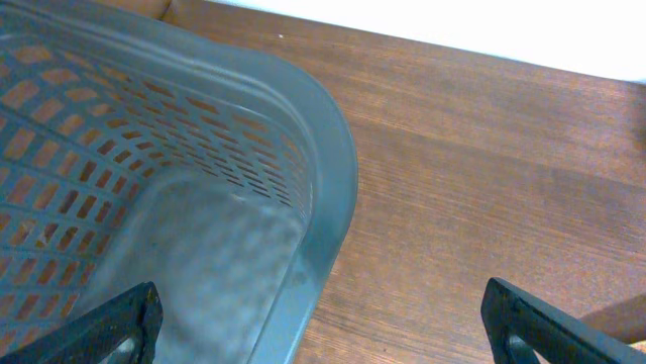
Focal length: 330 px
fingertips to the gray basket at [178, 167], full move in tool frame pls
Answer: 19.1 centimeters left / 9.7 centimeters down / 32.0 centimeters forward
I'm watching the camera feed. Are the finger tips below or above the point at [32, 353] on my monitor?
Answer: above
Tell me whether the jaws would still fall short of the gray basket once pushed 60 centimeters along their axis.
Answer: nope
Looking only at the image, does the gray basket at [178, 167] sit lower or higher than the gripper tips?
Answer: higher
